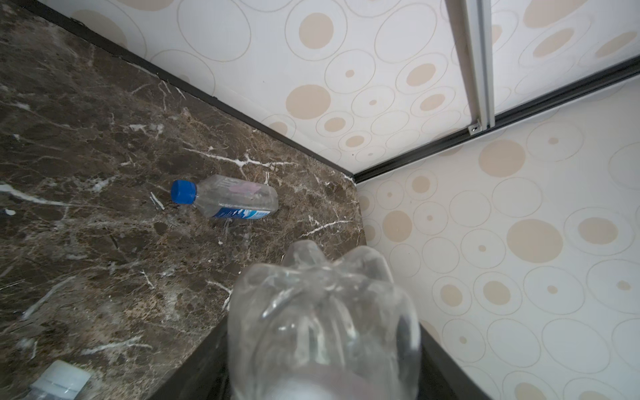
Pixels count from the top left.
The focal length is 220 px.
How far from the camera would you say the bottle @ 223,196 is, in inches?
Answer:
Around 12.8 inches.
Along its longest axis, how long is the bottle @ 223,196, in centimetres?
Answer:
Around 16.3 centimetres.
